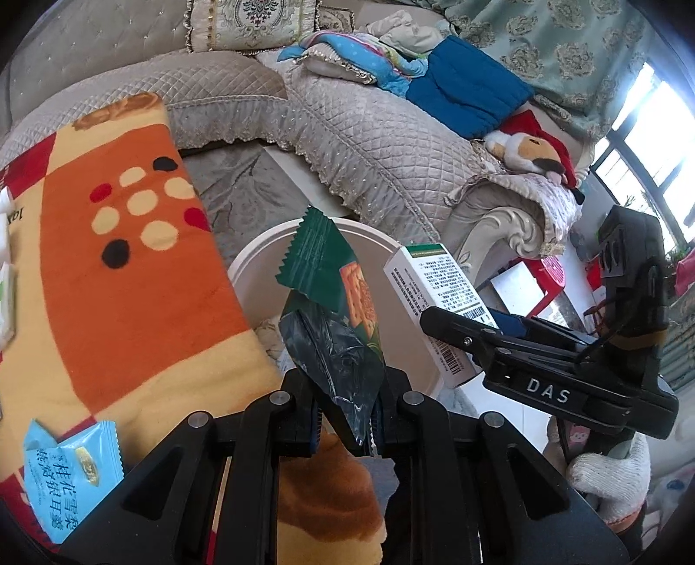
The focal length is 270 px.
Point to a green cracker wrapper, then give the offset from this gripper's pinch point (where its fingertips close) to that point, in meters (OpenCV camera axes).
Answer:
(332,304), offset (-0.003, -0.028, -0.045)

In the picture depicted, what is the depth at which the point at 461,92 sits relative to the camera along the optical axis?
727mm

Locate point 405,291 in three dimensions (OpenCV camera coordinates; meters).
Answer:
(0.041, 0.005, 0.176)

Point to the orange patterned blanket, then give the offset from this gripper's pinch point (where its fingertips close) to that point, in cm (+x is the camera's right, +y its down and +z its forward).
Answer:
(130, 283), offset (-15.4, -3.5, 1.8)

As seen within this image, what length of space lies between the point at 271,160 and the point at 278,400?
111.5 centimetres

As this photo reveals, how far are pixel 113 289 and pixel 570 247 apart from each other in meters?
2.44

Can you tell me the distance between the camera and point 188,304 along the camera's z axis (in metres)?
0.16

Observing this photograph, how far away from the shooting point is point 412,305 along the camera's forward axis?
17.3 centimetres

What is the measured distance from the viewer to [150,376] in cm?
12.6

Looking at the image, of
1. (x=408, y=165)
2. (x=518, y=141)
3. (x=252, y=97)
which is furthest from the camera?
(x=252, y=97)

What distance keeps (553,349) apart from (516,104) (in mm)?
1009

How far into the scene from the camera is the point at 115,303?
0.452 ft

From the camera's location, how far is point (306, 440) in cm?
6.5

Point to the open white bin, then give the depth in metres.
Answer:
[243, 265], 0.265 metres

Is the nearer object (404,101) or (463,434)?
(463,434)

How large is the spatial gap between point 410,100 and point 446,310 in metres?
0.96

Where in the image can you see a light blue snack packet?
[72,474]

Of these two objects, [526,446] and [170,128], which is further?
[170,128]

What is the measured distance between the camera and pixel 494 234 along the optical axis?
52.2 centimetres

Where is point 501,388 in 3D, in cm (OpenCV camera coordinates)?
(6.6, 4.4, 9.3)

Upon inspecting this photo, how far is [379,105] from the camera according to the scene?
677 mm
